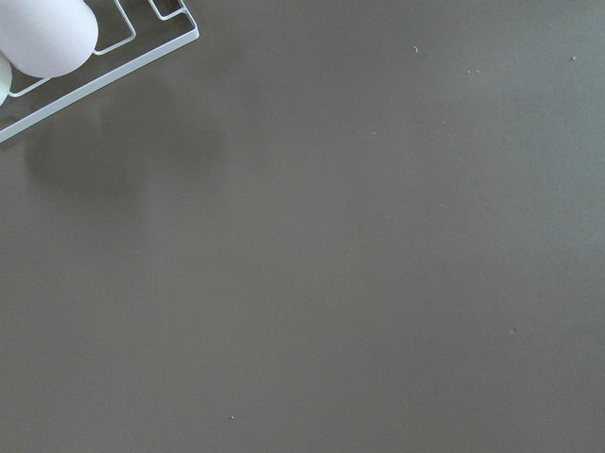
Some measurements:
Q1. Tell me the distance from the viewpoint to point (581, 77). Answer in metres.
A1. approximately 0.470 m

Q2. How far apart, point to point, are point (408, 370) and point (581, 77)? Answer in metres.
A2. approximately 0.362 m

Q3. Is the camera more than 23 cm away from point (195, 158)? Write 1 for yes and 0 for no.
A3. 1

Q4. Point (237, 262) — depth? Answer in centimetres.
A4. approximately 41.3 cm

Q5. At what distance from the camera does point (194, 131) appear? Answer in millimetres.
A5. approximately 429 mm

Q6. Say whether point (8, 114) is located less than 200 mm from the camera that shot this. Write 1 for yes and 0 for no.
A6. 0

